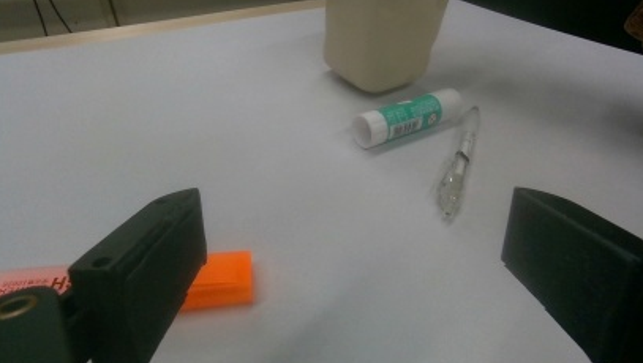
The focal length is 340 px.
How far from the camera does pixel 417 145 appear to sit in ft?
0.875

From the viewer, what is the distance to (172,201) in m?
0.083

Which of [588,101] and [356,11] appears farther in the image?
[588,101]

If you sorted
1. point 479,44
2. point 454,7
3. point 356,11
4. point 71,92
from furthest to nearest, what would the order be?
point 454,7, point 479,44, point 71,92, point 356,11

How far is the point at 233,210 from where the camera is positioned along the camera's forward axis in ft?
0.668

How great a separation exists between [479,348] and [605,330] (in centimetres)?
10.7

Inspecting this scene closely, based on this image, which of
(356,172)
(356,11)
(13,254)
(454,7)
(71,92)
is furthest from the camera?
(454,7)

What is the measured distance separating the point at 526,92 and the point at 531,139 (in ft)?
0.310

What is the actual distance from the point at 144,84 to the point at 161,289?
0.937ft

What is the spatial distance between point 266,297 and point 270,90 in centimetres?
20.2

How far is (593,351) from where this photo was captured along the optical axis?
6.6cm

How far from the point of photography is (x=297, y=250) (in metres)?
0.187

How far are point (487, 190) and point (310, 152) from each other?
0.414 feet

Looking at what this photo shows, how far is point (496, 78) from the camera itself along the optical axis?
1.219ft

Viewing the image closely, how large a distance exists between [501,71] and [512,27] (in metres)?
0.180

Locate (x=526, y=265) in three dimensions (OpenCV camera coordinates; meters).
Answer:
(0.051, 0.021, 0.084)

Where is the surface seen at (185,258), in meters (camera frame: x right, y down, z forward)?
(-0.032, 0.018, 0.080)

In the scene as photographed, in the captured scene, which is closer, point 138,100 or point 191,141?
point 191,141

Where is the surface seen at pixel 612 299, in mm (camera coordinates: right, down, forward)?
(52, 21, 61)

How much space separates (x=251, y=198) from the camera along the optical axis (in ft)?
0.698

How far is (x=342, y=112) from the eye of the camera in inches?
11.58

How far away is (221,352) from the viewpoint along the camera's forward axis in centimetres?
14.5

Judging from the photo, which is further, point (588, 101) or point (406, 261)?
point (588, 101)
